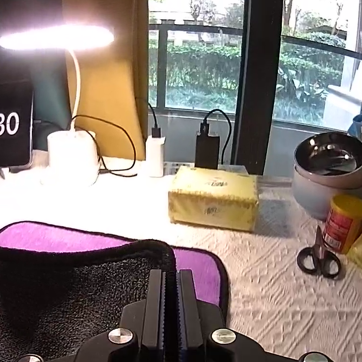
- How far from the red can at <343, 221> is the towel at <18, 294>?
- approximately 36 cm
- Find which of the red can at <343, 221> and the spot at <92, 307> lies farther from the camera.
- the red can at <343, 221>
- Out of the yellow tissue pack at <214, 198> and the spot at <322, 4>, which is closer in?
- the yellow tissue pack at <214, 198>
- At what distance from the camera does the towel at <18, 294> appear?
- approximately 15 cm
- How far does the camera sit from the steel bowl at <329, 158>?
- approximately 43 cm
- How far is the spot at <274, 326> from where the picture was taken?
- approximately 25 cm
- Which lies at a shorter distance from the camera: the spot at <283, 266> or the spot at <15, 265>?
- the spot at <15, 265>
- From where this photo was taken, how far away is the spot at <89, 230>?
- approximately 38 cm
